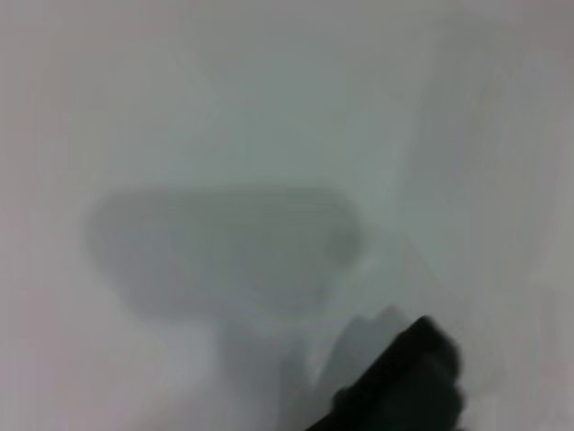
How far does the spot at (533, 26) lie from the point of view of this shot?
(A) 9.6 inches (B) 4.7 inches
A
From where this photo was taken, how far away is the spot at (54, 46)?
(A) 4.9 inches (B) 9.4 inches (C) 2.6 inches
B
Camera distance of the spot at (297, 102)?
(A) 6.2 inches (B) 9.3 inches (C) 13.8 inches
B
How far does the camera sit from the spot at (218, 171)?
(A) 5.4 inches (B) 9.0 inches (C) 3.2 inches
B
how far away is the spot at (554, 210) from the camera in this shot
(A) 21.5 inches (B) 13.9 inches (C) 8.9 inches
C
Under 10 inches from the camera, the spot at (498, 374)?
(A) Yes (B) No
A
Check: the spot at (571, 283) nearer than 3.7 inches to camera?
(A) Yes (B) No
B
